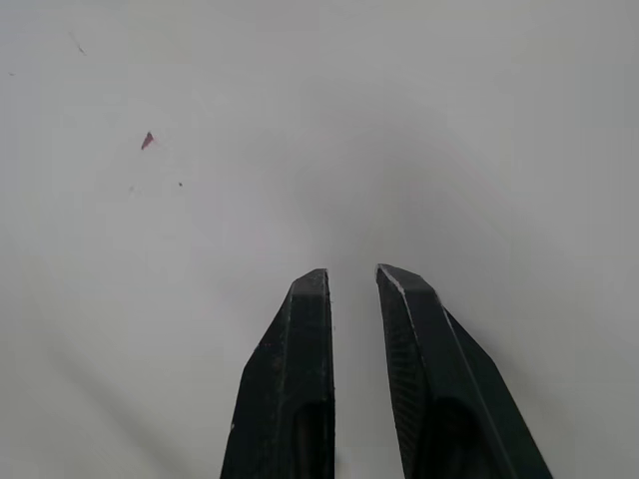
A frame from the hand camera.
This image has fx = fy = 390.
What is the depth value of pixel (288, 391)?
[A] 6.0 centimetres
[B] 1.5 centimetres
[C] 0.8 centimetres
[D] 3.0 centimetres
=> A
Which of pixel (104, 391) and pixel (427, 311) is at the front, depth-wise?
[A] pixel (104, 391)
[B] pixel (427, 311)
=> B
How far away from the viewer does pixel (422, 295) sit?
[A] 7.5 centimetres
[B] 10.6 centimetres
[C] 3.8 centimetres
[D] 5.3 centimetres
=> A
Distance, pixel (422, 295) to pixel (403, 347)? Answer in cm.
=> 1.1 centimetres
